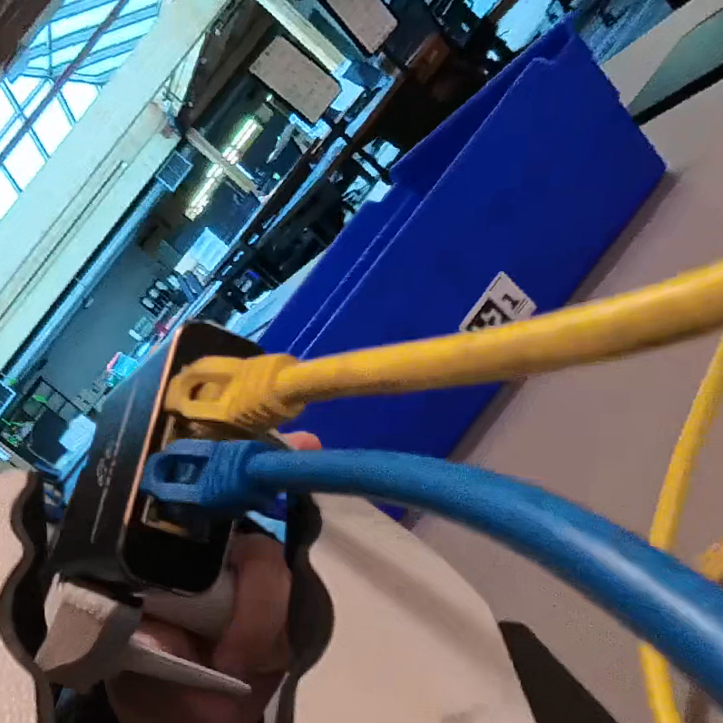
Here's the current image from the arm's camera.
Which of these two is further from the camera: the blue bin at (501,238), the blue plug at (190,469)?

The blue bin

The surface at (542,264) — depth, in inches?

18 in

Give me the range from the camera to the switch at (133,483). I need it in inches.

5 in

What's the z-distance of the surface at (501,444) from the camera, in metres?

0.40 m

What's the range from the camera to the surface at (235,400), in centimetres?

13 cm

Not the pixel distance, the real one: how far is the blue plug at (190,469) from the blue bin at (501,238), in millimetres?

347 mm

